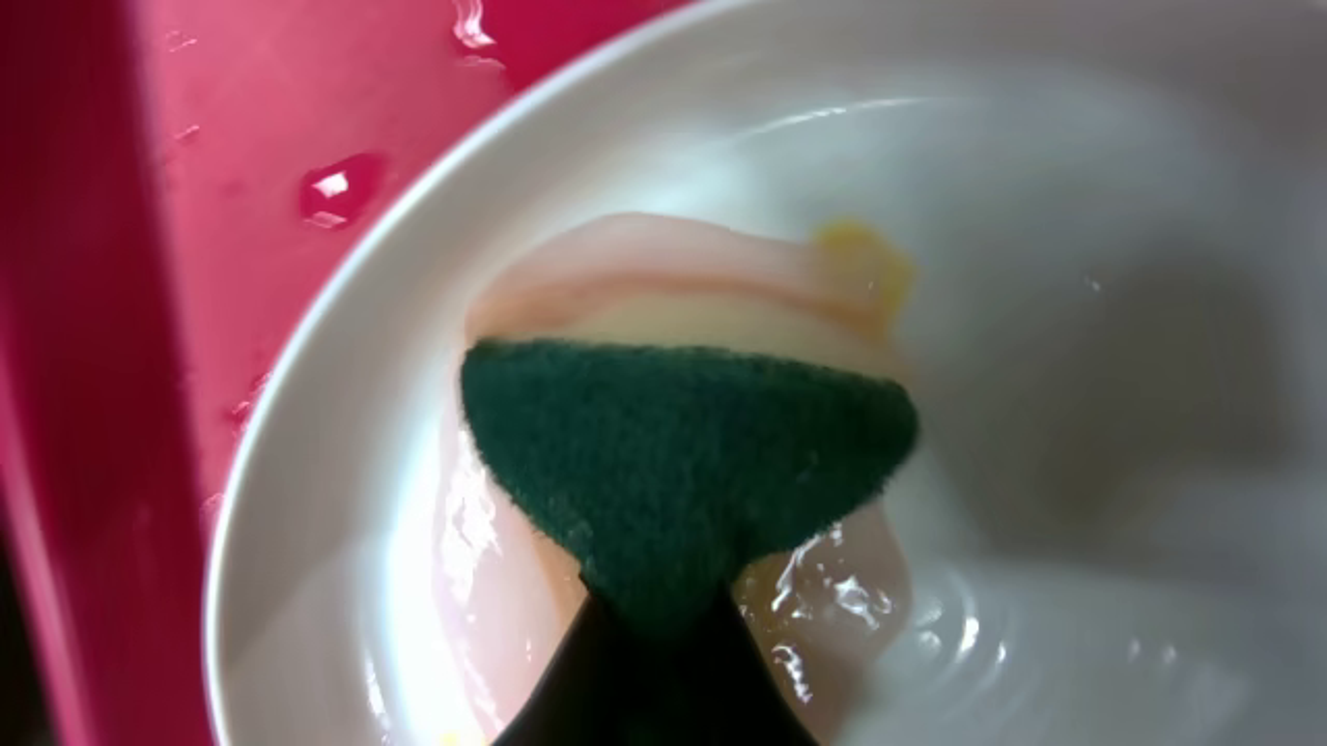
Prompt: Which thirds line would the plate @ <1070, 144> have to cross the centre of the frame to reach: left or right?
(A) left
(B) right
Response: (A)

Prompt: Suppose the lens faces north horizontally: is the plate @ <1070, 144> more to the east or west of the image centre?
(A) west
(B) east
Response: (B)

